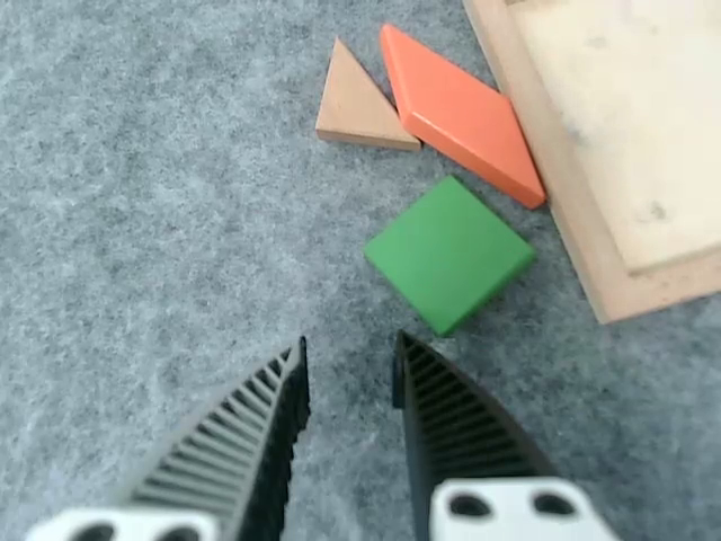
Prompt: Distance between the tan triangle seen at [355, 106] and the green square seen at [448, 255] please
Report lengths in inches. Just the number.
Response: 2.2

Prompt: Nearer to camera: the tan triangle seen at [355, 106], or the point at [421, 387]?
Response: point at [421, 387]

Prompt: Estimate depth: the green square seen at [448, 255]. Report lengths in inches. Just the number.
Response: 5.4

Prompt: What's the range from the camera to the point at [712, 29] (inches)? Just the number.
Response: 6.0

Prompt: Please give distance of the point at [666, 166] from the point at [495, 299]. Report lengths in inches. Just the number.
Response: 2.4

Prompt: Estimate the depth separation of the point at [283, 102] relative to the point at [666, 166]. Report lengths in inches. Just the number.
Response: 1.0

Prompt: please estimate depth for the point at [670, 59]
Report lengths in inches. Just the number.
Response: 5.9

